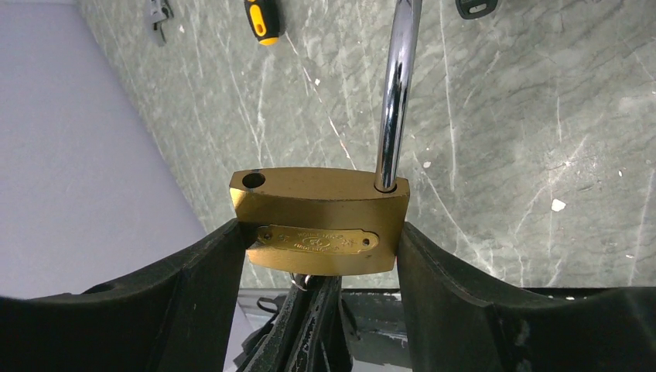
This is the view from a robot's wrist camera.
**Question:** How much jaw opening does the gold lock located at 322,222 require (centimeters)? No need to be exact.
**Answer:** I'd estimate 5 cm.

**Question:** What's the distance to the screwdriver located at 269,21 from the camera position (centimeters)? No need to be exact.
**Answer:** Estimated at 33 cm.

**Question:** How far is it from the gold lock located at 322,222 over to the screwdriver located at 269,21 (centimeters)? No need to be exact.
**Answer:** That's roughly 27 cm.

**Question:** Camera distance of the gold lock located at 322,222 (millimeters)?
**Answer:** Roughly 130 mm from the viewpoint.

